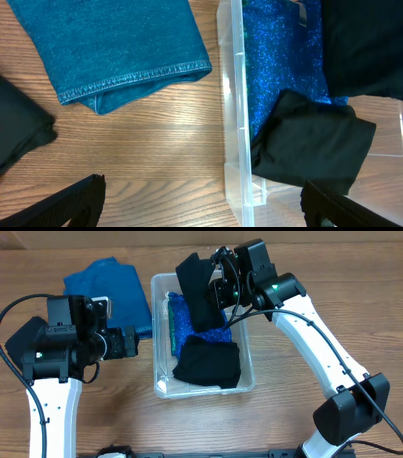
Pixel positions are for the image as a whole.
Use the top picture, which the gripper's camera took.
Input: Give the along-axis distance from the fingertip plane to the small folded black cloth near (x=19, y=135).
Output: ~6.1 inches.
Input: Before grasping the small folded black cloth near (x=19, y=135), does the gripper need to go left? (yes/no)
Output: Yes.
